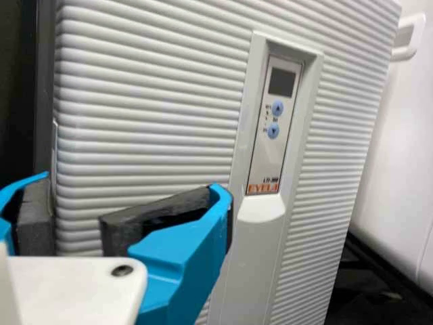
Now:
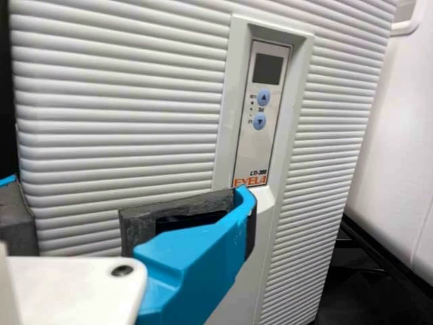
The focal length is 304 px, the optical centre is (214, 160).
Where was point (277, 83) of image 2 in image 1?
[290, 96]
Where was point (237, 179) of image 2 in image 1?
[251, 185]
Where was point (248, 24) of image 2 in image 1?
[266, 41]
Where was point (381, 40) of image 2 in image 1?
[382, 61]
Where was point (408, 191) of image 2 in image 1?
[411, 205]
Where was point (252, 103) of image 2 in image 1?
[267, 112]
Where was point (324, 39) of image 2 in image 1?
[332, 58]
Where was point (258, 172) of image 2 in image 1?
[271, 180]
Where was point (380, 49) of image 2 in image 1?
[382, 69]
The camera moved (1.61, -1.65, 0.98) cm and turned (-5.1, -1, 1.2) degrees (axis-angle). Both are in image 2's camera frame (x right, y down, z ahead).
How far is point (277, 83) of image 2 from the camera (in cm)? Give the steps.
Match in image 1: (290, 96)
Lens distortion: small
With the camera's turn undone = (290, 96) rotated by (5.1, 1, -1.2) degrees = (296, 65)
Shift in x = 296 - 277 = 19 px
Pixels from centre = 296 - 214 = 82 px
Depth = (focal length * move right - pixels from centre * move ahead) / shift = (304 * 1.61 - 82 * 0.98) / 19 = (489.44 - 80.36) / 19 = 409.08 / 19 = 21.5 cm
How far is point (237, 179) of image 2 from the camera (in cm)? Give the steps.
Match in image 1: (251, 185)
Lens distortion: small
With the camera's turn undone = (251, 185) rotated by (5.1, 1, -1.2) degrees = (257, 157)
Shift in y = 157 - 179 = -22 px
Pixels from centre = 157 - 160 = -3 px
Depth = (focal length * move down - pixels from centre * move ahead) / shift = (304 * (-1.65) - (-3) * 0.98) / (-22) = (-501.6 - (-2.94)) / (-22) = -498.66 / (-22) = 22.7 cm
